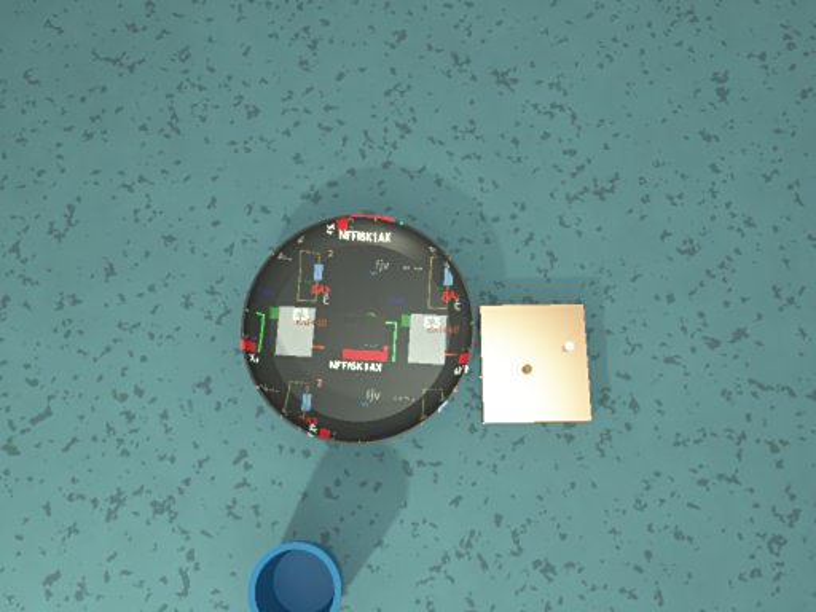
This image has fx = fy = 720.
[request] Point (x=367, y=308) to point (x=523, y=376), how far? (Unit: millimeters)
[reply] 126
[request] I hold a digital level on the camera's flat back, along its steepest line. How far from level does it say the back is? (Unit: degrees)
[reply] 12
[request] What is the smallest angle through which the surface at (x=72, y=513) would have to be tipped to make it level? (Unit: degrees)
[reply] 0
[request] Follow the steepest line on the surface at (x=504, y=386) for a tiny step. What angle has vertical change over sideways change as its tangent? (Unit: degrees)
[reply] 0
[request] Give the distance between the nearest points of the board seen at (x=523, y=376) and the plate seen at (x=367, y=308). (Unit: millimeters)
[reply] 8
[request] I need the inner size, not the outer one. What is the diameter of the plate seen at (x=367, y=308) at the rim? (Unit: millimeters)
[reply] 165
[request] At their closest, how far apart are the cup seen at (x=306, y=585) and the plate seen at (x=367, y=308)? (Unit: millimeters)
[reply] 66
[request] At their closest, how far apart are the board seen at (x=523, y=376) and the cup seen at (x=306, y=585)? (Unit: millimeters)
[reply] 137
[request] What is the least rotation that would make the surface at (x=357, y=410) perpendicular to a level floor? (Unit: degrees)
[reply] 90
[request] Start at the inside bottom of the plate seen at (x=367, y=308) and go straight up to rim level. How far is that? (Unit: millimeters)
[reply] 19
